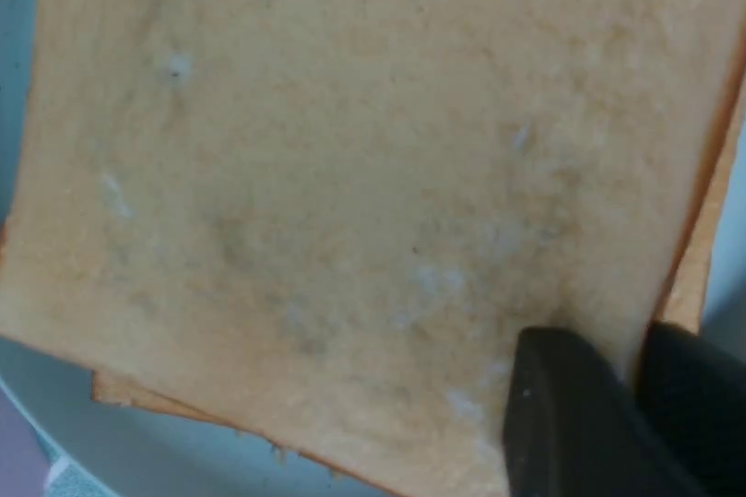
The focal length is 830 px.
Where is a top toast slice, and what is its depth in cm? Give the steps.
Position in the image: (346, 145)
Edge pixels: (30, 94), (705, 183)
Apparent size = sqrt((705 - 30)^2 + (183 - 94)^2) = 681 px
Actual size: about 10.3 cm
Distance from the camera = focal length * actual size / apparent size = 830 * 10.3 / 681 = 12.6 cm
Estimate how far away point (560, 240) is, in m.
0.112
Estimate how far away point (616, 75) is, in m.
0.108
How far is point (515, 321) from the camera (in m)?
0.114
